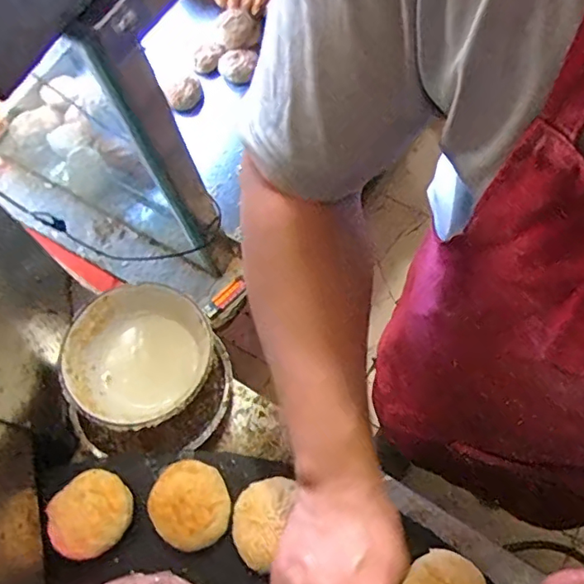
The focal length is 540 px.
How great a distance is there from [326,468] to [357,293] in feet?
0.41

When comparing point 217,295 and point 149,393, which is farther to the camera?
point 217,295

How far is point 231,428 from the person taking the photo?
572 mm

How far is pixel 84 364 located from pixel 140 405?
2.79 inches

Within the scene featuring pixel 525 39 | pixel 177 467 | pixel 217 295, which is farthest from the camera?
pixel 217 295

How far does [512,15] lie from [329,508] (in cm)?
29.9

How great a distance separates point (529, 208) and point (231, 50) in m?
0.92

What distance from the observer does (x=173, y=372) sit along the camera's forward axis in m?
0.60

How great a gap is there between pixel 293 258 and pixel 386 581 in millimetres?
218

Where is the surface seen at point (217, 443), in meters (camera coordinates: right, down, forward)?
(-0.078, 0.162, 0.562)

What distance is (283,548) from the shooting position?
0.36 metres

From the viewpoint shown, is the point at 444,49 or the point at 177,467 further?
the point at 177,467

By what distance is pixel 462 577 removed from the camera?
441mm

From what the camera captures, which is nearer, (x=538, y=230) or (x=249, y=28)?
(x=538, y=230)

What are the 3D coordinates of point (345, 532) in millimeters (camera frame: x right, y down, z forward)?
(36, 161, 347)

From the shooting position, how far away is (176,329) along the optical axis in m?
0.62

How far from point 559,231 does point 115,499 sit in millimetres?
435

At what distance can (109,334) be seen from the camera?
0.58 metres

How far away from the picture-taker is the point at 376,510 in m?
0.35

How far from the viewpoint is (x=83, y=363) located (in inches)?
21.94

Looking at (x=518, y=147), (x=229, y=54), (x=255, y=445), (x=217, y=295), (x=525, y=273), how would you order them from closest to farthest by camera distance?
(x=518, y=147) < (x=525, y=273) < (x=255, y=445) < (x=217, y=295) < (x=229, y=54)

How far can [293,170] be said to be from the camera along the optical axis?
0.34m

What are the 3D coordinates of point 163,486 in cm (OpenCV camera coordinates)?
(-11.7, 17.9, 48.5)
